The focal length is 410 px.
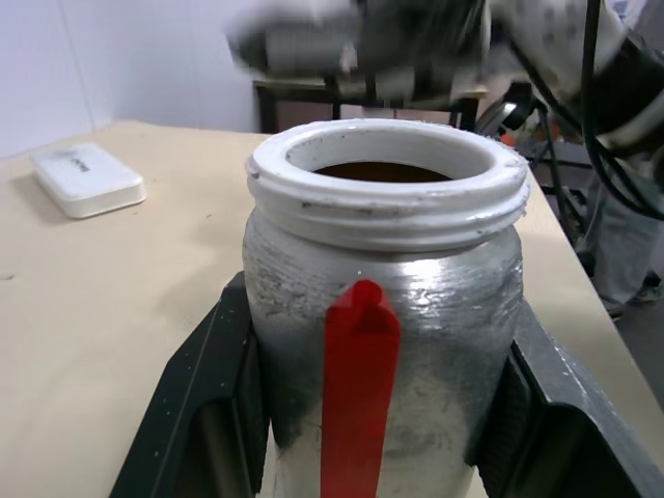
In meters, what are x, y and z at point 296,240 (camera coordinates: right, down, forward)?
(-0.005, -0.001, 0.058)

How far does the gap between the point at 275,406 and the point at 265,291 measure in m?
0.02

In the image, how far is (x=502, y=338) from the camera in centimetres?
6.0

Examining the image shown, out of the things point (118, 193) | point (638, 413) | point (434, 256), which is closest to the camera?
point (434, 256)

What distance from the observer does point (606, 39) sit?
23.5 cm

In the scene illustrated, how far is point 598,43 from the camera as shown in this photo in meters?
0.23

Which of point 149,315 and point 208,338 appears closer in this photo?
point 208,338

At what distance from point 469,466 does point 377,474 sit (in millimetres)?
18

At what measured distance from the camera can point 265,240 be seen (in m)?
0.06

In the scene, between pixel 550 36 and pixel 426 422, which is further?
pixel 550 36

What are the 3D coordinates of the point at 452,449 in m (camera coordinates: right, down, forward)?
(0.020, 0.033, 0.066)

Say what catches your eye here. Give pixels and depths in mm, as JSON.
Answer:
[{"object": "jar", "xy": [384, 301], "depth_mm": 54}]

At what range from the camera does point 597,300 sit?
1.090 feet

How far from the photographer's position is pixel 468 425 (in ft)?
0.21

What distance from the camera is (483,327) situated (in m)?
0.06

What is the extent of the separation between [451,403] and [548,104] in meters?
0.28

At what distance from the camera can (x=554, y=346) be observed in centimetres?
6.6

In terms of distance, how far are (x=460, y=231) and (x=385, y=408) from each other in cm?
2.7
